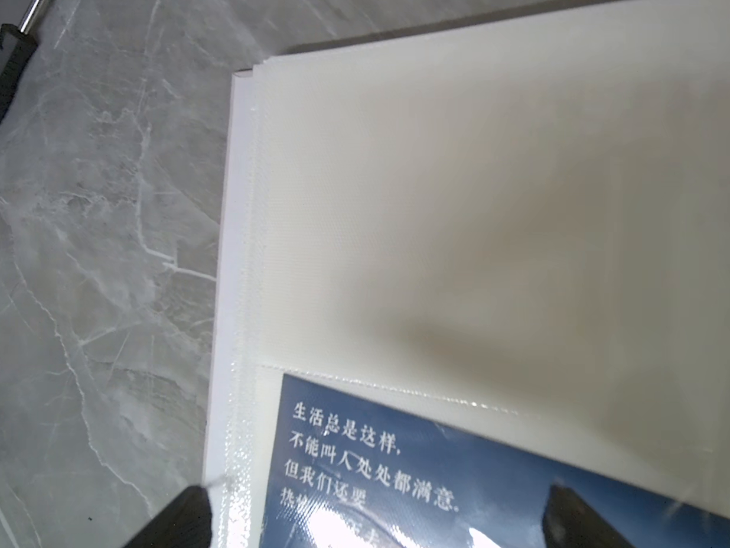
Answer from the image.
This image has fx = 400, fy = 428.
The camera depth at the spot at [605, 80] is 11.7 centimetres.
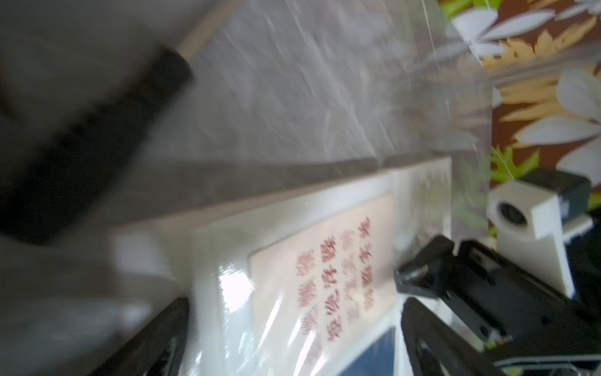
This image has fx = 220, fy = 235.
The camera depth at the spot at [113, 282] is 8.3 centimetres.
